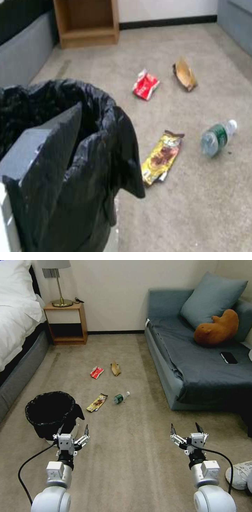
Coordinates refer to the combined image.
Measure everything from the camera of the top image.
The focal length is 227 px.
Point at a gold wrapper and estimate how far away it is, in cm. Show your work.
Pixel: (161, 157)
Endpoints: (151, 152), (172, 164)
Size in pixels = √((172 - 151)² + (164 - 152)²) = 24 px
Actual size ≈ 7.4 cm
Depth = focal length · actual size / size in pixels = 227 · 7.4 / 24 = 70.0 cm
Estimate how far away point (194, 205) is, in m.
0.577
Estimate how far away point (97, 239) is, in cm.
34.7
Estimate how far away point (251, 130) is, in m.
0.790
